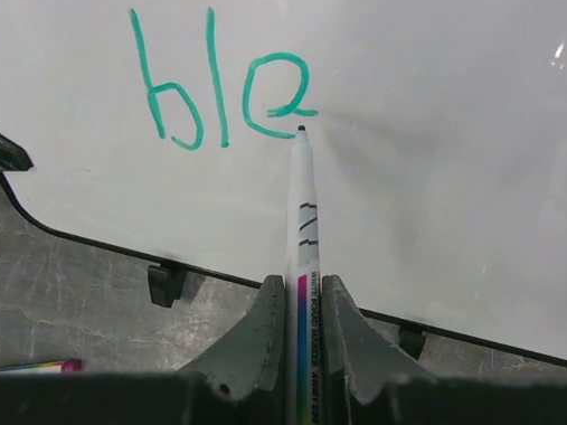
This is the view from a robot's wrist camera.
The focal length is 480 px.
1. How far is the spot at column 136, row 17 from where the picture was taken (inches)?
Its depth is about 7.6 in.
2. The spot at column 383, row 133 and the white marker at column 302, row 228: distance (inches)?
Best guess: 2.7 in.
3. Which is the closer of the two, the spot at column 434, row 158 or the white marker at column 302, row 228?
The white marker at column 302, row 228, by the look of it.
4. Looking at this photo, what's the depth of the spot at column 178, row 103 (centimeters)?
Maybe 21.6 cm.
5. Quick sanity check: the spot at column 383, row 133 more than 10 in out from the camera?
No.
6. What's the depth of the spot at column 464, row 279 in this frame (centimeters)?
23.4 cm, roughly.
